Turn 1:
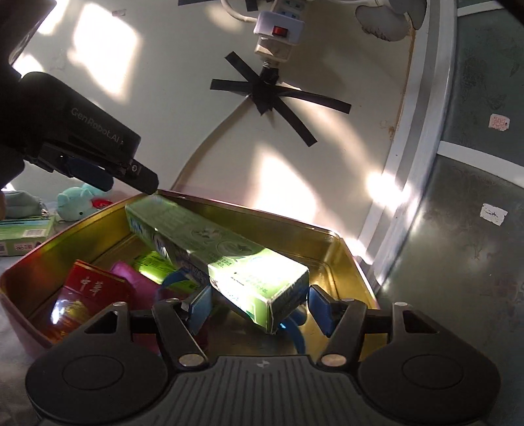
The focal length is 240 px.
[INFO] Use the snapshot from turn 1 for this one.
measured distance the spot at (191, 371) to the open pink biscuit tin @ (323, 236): 33 cm.
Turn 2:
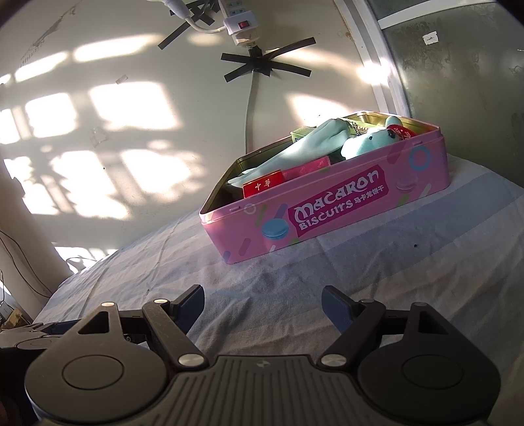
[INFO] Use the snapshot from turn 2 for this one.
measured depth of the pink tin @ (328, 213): 25 cm.
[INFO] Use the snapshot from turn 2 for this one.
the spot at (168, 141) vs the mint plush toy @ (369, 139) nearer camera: The mint plush toy @ (369, 139).
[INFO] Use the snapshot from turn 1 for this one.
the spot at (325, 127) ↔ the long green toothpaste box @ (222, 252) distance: 33 cm.
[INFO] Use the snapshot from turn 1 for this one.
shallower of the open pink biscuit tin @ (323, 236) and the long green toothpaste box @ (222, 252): The long green toothpaste box.
